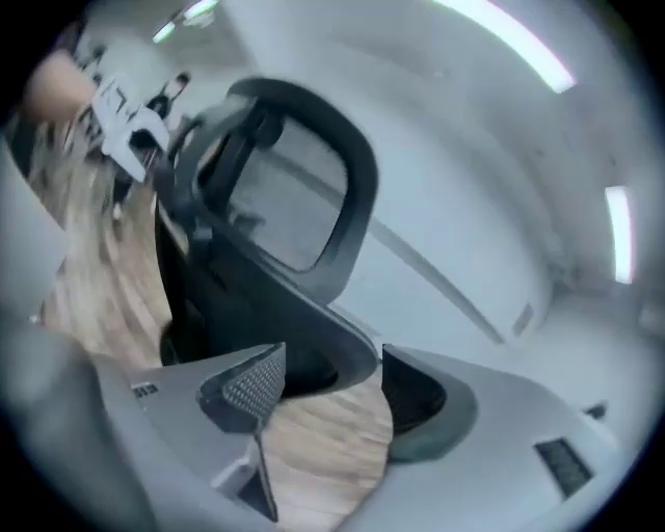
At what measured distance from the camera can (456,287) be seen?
153.1 cm

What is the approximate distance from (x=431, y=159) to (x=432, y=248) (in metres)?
0.99

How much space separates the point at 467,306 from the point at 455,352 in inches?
28.80

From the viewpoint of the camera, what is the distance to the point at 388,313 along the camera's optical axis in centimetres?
177.6

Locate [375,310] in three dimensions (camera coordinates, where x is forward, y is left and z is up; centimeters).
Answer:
(179.0, -51.7, -50.5)

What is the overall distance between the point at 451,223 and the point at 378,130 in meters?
1.29

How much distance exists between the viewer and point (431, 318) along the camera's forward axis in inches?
67.33

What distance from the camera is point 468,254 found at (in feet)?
4.78

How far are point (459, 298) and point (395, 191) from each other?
59.41 inches

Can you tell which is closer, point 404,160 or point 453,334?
point 404,160

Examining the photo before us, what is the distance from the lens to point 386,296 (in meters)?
1.75

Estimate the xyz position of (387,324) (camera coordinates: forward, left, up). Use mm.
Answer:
(1802, -674, -700)

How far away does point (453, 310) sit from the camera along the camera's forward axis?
165.5 centimetres

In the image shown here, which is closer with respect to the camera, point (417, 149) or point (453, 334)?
point (417, 149)

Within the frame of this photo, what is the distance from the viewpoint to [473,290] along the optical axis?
1503 millimetres

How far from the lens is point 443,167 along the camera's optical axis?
134.1cm

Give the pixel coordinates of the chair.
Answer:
(280, 260)
